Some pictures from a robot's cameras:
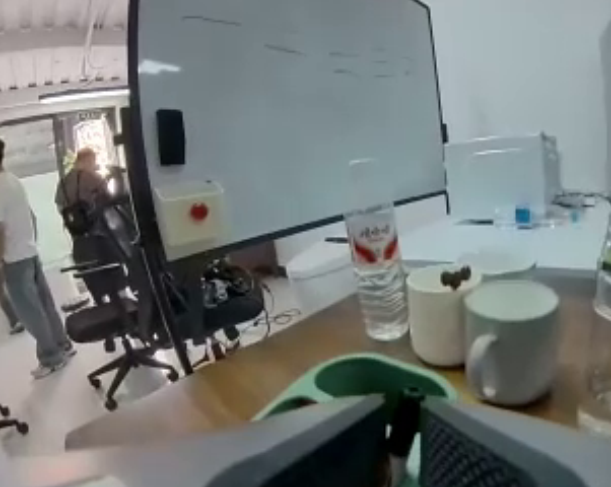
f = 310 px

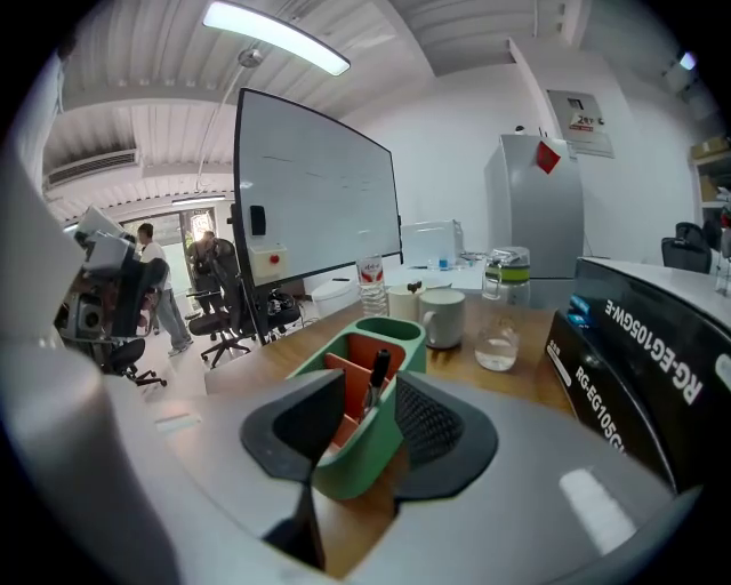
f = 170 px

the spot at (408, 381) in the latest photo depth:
9.3 cm
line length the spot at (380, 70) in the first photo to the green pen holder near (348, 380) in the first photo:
112.1 cm
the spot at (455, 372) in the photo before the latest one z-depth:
27.9 cm
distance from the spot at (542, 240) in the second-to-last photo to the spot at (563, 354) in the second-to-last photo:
41.2 cm
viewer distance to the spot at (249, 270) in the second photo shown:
57.1 cm
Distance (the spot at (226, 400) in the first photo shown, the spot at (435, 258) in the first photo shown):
47.3 cm
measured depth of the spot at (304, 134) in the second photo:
66.6 cm
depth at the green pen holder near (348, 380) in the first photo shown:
18.5 cm
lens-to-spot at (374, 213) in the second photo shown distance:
114.8 cm
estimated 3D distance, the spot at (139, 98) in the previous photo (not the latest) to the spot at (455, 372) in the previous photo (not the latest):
73.4 cm
